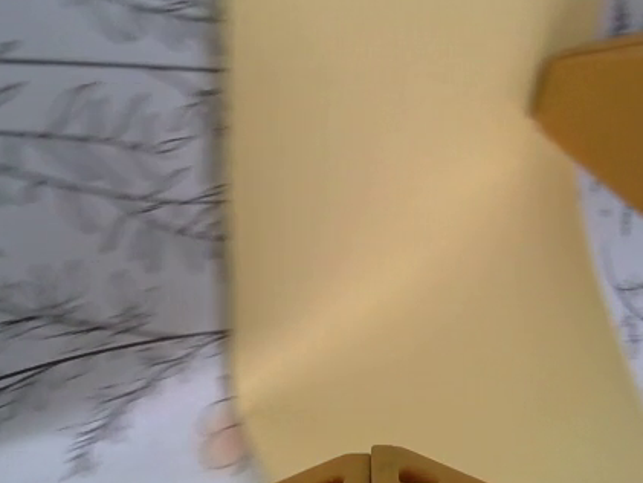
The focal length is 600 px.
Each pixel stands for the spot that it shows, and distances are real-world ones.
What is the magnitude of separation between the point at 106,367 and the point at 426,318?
72 mm

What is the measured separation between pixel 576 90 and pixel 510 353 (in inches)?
2.84

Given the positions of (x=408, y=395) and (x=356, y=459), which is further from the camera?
(x=408, y=395)

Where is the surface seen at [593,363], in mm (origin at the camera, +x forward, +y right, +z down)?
(187, 88, 39)

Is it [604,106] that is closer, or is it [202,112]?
[202,112]

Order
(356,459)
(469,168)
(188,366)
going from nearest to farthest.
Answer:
(356,459) < (188,366) < (469,168)

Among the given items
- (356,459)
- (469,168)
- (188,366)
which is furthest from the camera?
(469,168)

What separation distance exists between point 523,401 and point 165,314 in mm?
108

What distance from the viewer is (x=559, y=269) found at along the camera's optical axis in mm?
164

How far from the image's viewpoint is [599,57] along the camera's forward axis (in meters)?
0.12

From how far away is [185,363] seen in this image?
0.351ft

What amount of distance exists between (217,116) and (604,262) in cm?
13.3

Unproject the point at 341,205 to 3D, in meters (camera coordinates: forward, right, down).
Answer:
(0.114, 0.004, -0.007)

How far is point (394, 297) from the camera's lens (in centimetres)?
13.1

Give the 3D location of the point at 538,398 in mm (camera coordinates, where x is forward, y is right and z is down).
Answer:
(168, 62, 45)

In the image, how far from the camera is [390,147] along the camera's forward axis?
11.6 cm

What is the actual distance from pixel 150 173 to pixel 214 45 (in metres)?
0.02

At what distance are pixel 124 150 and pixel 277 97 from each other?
0.03 metres

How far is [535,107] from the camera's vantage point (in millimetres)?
135

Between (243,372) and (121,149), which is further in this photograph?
(243,372)

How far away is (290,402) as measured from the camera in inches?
4.86

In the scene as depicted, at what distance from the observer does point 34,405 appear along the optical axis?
94mm

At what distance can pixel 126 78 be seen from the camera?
87 mm
